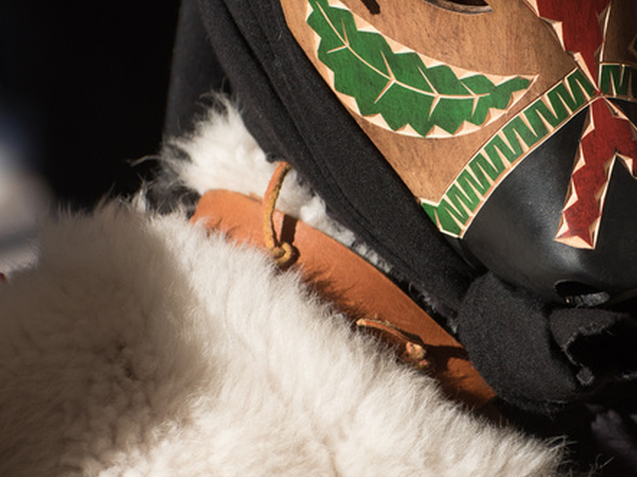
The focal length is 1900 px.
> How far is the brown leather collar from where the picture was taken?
Somewhere near 38.3 inches.
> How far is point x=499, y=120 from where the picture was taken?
Somewhere near 36.2 inches.
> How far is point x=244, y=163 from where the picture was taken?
Somewhere near 39.8 inches.
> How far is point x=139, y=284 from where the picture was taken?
Somewhere near 36.4 inches.
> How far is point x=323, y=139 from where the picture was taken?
Somewhere near 38.1 inches.
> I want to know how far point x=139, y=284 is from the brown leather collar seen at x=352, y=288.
~4.4 inches
